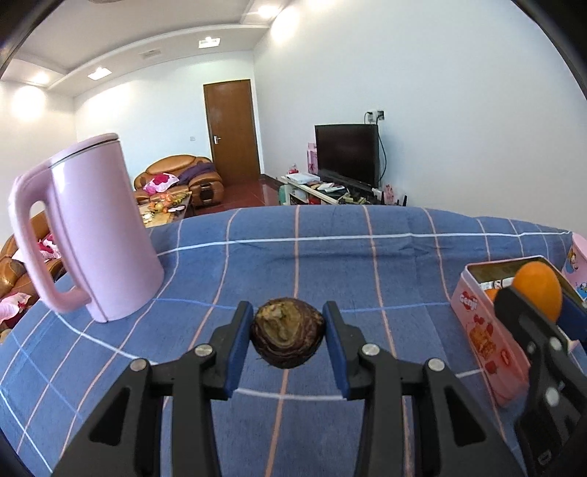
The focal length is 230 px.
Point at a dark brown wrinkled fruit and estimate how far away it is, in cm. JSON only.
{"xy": [287, 337], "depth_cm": 9.9}
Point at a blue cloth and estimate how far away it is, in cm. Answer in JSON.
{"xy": [330, 257], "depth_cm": 25.7}
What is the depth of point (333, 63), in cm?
146.4
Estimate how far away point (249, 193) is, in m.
3.427
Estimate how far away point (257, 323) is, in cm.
10.6
